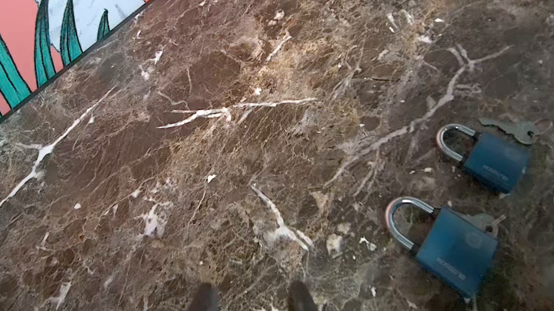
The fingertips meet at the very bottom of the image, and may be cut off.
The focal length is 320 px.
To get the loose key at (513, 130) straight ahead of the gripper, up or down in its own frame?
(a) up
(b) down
b
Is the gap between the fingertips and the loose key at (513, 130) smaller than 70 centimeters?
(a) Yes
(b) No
a
